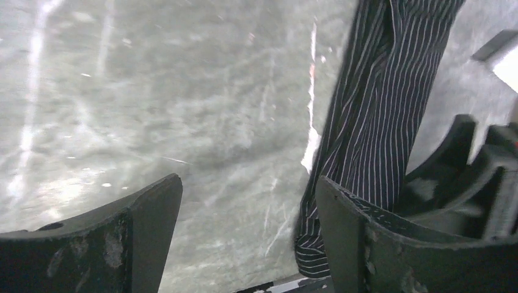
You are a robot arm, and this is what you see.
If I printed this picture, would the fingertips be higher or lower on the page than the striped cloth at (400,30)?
lower
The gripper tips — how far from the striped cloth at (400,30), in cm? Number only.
18.0
